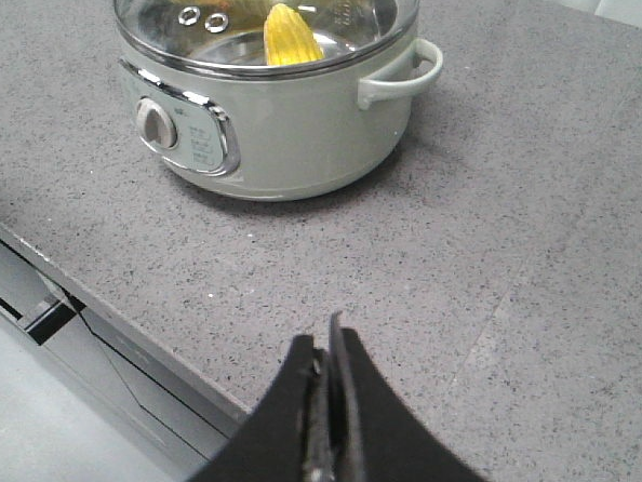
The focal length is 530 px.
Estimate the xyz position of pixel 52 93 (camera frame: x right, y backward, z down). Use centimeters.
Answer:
(-28.2, -55.8, -15.5)

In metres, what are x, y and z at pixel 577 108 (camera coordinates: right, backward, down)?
(0.259, -0.542, -0.134)

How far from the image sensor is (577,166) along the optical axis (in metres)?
0.487

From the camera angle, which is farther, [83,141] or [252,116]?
[83,141]

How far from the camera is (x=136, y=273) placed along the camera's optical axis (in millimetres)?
411

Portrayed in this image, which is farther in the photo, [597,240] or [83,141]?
[83,141]

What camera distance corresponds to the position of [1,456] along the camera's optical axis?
1.083 meters

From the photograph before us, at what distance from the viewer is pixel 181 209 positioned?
0.453 meters

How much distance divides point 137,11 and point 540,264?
371 mm

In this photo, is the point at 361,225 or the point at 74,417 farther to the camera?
the point at 74,417

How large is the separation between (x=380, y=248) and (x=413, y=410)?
5.19 inches

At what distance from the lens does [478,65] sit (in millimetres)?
592

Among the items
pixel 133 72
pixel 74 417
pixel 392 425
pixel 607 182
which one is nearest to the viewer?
pixel 392 425

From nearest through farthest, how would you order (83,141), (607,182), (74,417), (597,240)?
1. (597,240)
2. (607,182)
3. (83,141)
4. (74,417)

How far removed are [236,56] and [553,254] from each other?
1.120ft

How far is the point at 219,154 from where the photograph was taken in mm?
383

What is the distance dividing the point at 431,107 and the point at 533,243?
0.616 ft

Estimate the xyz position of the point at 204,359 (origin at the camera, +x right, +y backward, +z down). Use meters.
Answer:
(-0.079, -0.365, 0.081)

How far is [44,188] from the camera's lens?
0.470 metres

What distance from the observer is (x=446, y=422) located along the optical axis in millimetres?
339

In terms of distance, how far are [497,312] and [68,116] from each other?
17.52 inches

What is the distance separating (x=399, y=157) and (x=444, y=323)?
0.582 ft

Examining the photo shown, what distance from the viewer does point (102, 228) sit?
0.439 meters
